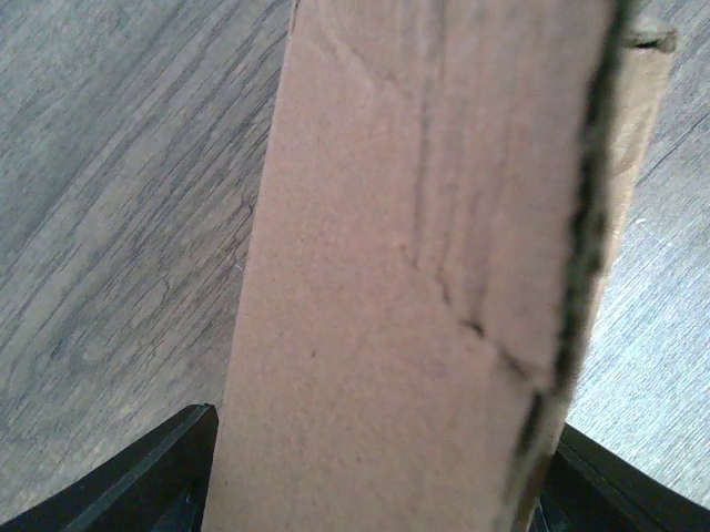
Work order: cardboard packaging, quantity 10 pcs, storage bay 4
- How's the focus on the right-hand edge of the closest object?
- Soft and blurry
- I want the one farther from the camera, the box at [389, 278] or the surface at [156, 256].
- the surface at [156, 256]
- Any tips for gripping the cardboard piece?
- Grip it gently, since it's already creased and could crush or tear further.
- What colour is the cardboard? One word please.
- Brown
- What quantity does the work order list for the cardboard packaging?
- The work order lists 10 pcs of cardboard packaging.
